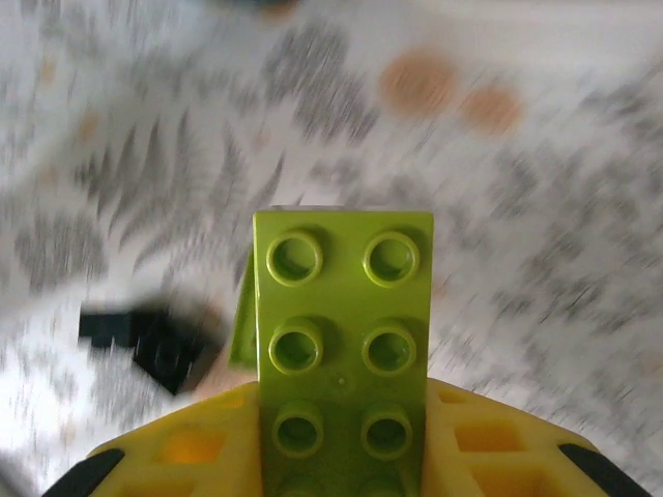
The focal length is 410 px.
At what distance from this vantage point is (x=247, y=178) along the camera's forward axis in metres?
0.233

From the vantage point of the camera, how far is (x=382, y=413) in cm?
7.2

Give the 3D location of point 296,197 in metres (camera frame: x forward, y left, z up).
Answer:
(0.225, 0.021, 0.028)

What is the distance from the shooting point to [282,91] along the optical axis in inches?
9.32

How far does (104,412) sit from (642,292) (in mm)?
285

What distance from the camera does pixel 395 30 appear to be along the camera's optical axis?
0.227m

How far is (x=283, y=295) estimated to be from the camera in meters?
0.073

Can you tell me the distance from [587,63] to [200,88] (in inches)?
8.51

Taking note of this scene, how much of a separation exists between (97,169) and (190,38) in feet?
0.336

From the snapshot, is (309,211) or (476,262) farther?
(476,262)

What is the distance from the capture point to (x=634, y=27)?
0.653ft

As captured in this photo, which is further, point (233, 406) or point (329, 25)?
point (329, 25)

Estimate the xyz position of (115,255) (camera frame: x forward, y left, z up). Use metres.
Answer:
(0.244, 0.133, -0.004)

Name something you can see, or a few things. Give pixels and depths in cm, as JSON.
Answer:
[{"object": "lime green brick", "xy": [345, 331], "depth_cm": 7.3}]

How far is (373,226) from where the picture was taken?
0.234 feet

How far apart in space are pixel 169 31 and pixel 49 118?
0.335 ft

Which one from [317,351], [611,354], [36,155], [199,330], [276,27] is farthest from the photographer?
[36,155]

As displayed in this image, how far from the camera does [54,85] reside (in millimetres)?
276
